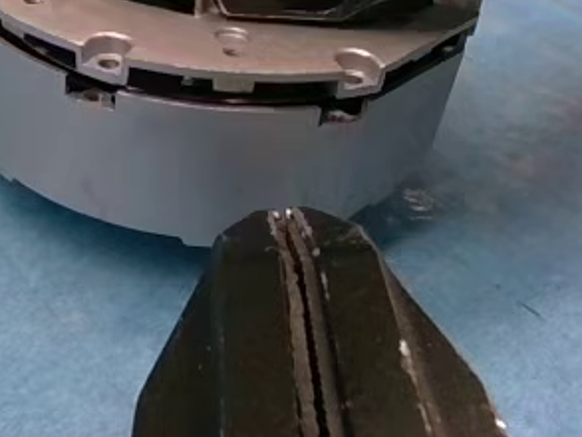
Guess how far the point at (8, 177) is from the lens. The depth is 0.128 m.
What's the camera depth reading for the point at (380, 306)? It's about 0.074 m away.
I'm trying to tell which is farther from the camera, the point at (368, 296) or the motor housing seen at (169, 157). I think the motor housing seen at (169, 157).
How far off is the point at (116, 167) from whoever took this picture? Maybe 0.115 m.
Which is the closer of the two, the point at (273, 28) or the point at (491, 269)? The point at (273, 28), it seems.
